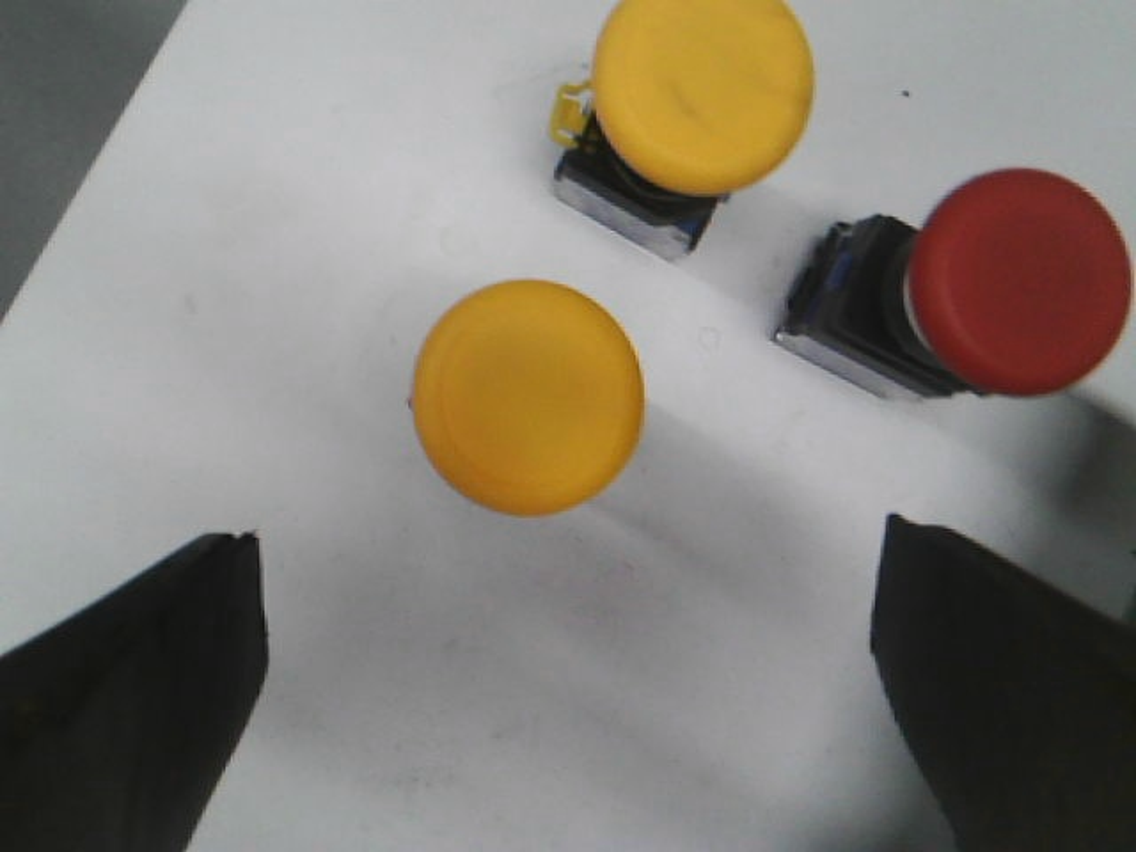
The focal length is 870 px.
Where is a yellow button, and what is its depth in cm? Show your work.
Position in the image: (526, 377)
Opposite edges: (528, 281), (528, 513)
Size in pixels = 513 - 281 = 232 px
True size ≈ 3.8 cm
Distance = focal length * true size / size in pixels = 870 * 3.8 / 232 = 14.2 cm
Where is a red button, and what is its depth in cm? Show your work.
Position in the image: (1019, 274)
Opposite edges: (941, 203), (1099, 361)
Size in pixels = sqrt((1099 - 941)^2 + (361 - 203)^2) = 223 px
True size ≈ 3.8 cm
Distance = focal length * true size / size in pixels = 870 * 3.8 / 223 = 14.8 cm
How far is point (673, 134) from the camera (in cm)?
14.8
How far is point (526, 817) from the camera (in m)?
0.21
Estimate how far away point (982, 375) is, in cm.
14.9
